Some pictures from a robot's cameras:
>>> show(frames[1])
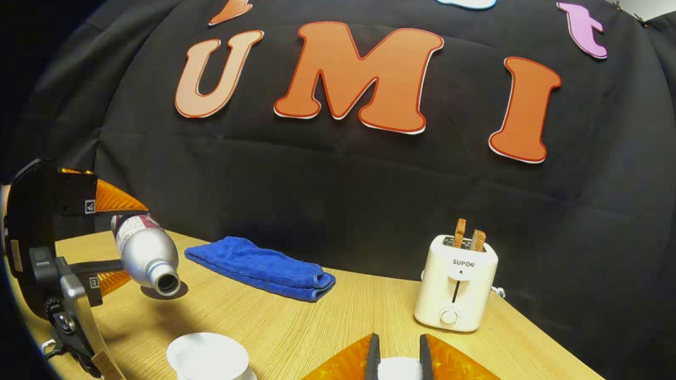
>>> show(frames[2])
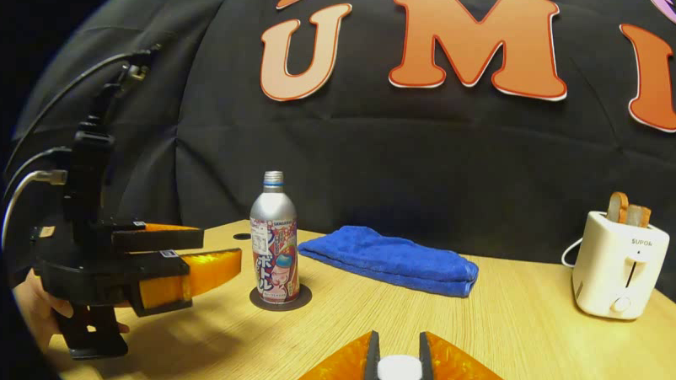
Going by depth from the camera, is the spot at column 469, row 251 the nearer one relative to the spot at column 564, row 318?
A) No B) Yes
A
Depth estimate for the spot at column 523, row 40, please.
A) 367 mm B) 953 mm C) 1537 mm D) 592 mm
A
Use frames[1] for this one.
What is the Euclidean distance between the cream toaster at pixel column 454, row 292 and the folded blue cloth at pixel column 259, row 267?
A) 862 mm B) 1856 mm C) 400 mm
C
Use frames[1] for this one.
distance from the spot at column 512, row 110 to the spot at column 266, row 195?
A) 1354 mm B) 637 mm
B
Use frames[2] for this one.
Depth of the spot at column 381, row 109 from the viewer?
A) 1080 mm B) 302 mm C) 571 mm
C
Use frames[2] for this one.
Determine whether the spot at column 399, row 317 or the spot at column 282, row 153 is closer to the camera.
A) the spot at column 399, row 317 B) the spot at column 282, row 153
A
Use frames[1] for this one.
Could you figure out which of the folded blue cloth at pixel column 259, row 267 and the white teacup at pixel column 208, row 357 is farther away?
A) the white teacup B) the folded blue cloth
B
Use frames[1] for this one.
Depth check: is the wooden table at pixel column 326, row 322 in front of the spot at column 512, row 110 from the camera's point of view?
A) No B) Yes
B
